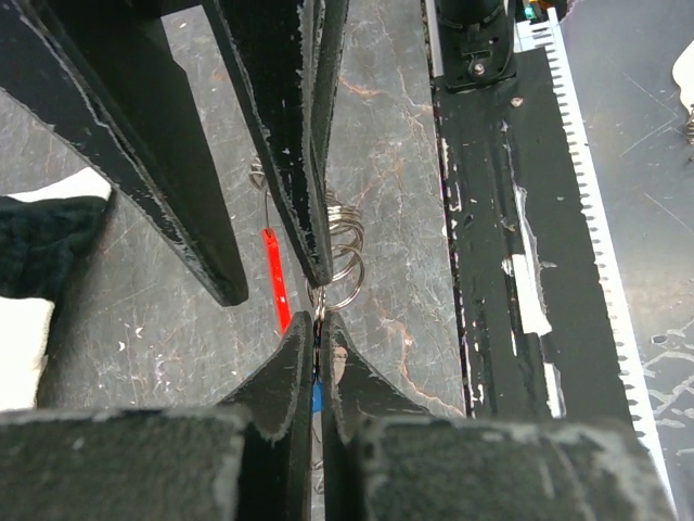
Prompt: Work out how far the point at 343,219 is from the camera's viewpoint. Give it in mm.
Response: Roughly 472 millimetres from the viewpoint.

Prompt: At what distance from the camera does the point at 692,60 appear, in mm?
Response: The depth is 432 millimetres.

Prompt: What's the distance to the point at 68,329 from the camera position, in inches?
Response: Roughly 20.3 inches.

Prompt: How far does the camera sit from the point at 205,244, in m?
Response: Its depth is about 0.107 metres.

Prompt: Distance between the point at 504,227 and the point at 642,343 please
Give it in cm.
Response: They're about 14.0 centimetres apart.

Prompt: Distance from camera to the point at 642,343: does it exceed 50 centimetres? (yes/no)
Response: No

